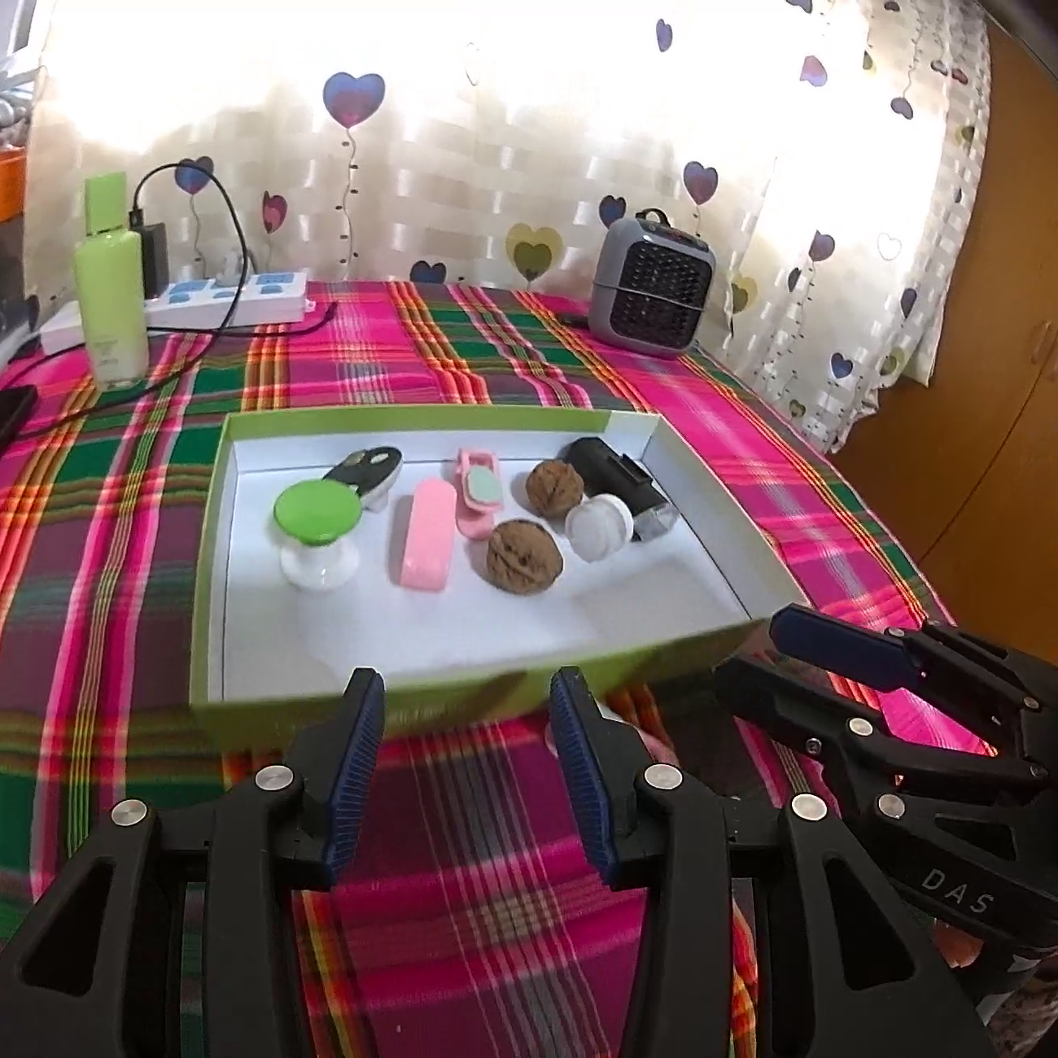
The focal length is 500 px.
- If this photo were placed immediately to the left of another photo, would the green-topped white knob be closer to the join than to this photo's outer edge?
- No
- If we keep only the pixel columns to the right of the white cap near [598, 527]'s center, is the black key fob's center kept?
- No
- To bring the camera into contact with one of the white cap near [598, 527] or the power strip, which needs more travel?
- The power strip
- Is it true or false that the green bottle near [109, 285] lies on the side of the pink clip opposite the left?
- False
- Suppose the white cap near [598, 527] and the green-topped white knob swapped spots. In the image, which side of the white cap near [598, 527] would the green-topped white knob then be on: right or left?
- Right
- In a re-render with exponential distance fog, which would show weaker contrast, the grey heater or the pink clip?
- The grey heater
